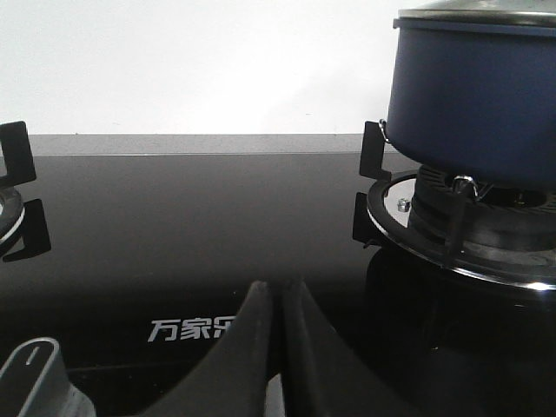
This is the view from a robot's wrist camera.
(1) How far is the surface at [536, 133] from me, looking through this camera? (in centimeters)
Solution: 22.1
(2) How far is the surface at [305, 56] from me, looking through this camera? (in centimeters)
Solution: 52.2
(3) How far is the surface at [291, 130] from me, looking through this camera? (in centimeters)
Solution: 55.7
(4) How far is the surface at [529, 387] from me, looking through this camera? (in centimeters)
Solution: 19.5
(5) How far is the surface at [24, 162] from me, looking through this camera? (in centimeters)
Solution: 33.8
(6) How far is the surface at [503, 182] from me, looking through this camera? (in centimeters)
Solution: 23.7
